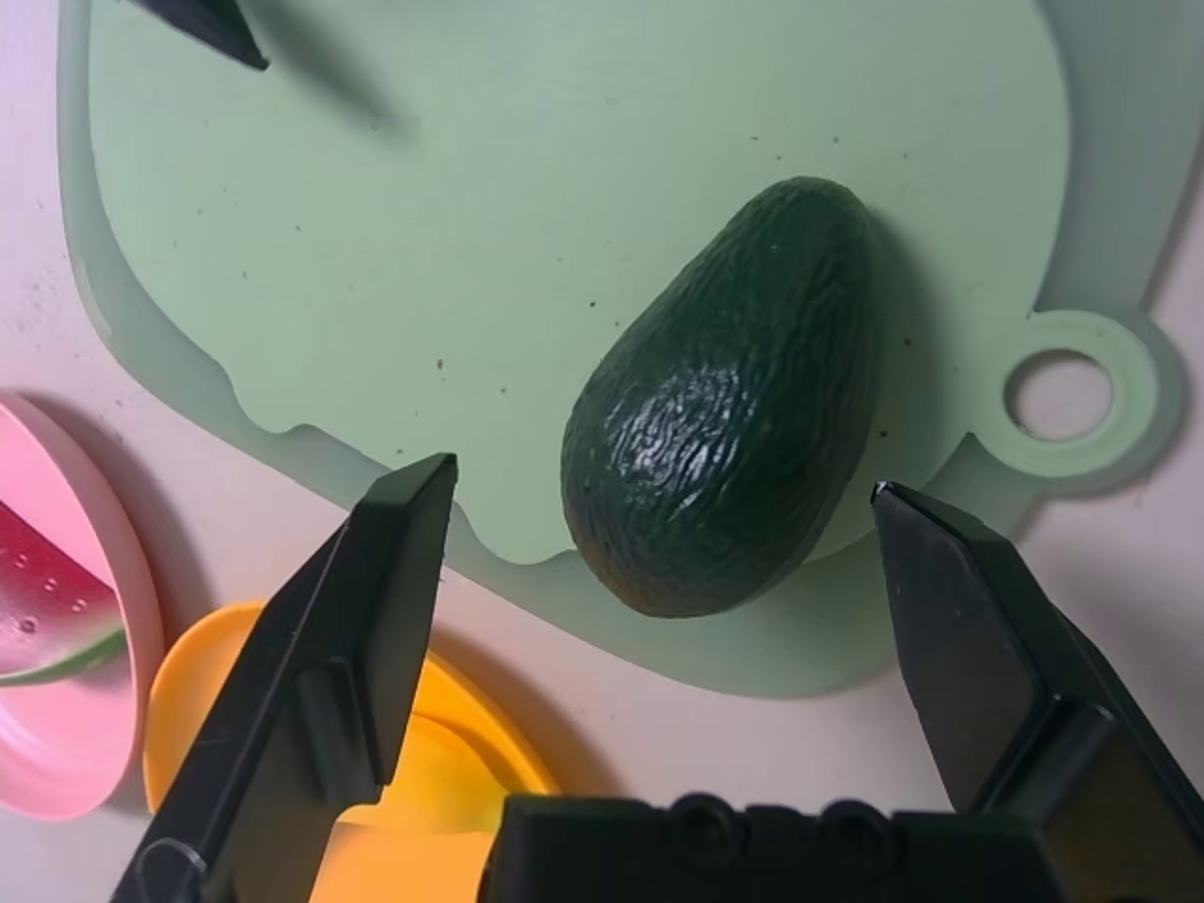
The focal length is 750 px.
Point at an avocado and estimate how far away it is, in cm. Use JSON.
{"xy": [732, 399], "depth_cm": 12.4}
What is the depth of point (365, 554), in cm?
9.2
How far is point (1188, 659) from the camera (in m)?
0.15
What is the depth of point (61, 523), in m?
0.30
